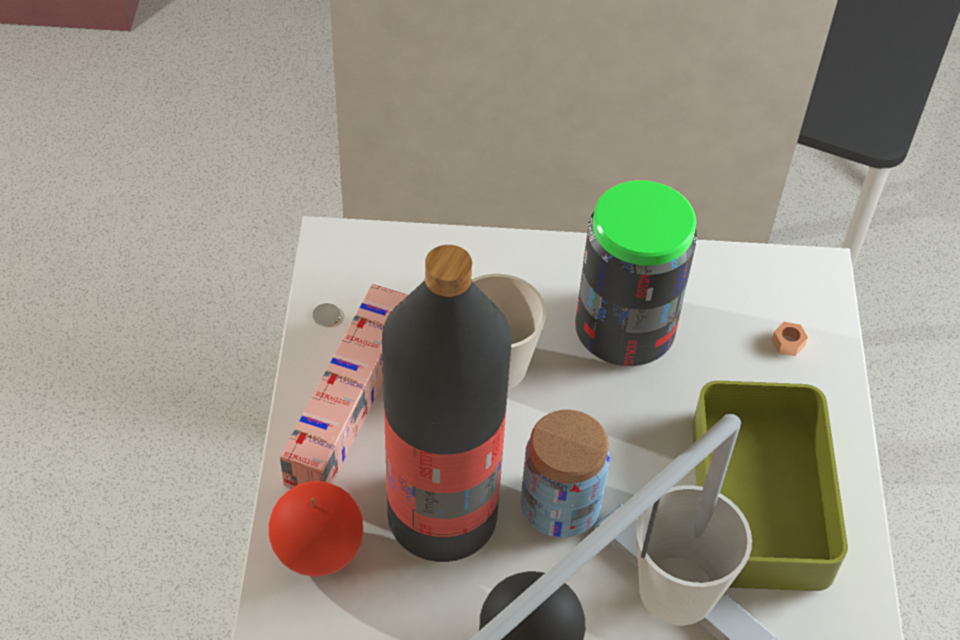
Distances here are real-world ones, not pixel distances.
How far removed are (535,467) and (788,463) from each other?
235 millimetres

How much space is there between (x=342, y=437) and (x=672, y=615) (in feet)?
0.992

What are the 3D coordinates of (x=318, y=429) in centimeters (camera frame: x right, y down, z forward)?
(-12.9, 8.7, 116.4)

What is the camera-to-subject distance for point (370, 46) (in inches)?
62.99

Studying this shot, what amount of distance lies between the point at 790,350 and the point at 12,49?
6.592ft

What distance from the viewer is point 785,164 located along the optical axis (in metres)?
1.710

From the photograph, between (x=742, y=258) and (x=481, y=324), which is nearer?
(x=481, y=324)

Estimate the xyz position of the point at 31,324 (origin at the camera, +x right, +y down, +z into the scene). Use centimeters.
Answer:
(-73.8, 0.7, 240.8)

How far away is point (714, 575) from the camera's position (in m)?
1.068

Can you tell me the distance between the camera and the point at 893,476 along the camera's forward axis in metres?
2.280

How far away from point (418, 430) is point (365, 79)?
2.385ft

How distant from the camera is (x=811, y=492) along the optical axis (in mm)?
1191

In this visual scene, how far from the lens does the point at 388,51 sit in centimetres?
160.4

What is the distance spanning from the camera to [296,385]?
1.243m

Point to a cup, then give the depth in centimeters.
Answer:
(689,556), 108.2 centimeters

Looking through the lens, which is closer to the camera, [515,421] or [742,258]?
[515,421]

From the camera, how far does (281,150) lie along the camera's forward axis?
2.671 meters

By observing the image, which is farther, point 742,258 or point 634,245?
point 742,258
